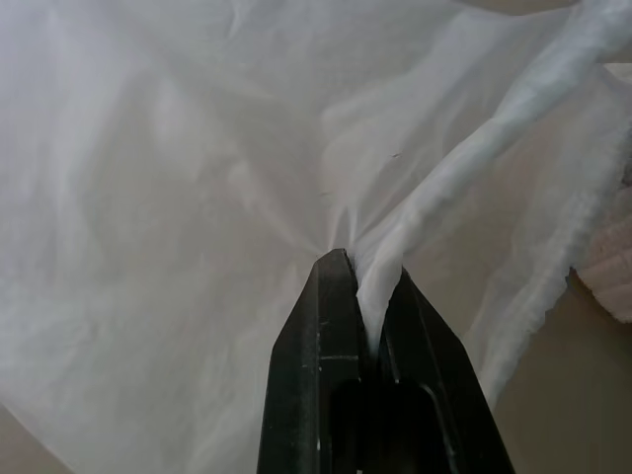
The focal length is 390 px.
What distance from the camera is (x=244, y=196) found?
0.118 metres

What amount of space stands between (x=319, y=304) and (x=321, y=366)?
1.2cm

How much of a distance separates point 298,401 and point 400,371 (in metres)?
0.016

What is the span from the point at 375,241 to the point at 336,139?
53 millimetres

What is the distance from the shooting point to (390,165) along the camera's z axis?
0.116 metres

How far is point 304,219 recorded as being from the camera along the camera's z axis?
0.115 meters

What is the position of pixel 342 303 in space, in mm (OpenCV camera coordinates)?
(4, 11, 69)

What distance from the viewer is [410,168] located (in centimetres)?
11.5

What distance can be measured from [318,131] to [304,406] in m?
0.091

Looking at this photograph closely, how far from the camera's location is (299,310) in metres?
0.070

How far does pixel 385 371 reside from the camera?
2.42 inches

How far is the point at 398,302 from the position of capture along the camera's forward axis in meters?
0.069

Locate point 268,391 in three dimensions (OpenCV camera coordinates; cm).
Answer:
(-0.8, 2.3, 6.0)

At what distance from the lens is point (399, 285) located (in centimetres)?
7.2

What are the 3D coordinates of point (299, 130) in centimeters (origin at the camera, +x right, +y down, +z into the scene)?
(-0.6, -3.5, 12.7)

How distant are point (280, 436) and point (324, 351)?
14 mm

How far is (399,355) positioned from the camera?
6.1 centimetres
